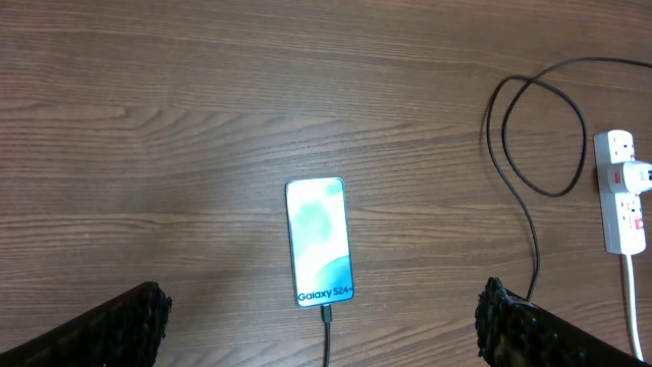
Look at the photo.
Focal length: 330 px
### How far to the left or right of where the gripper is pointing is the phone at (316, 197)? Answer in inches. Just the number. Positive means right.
-0.5

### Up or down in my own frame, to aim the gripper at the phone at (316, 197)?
down

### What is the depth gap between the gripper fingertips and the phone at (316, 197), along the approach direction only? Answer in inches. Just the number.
11.9

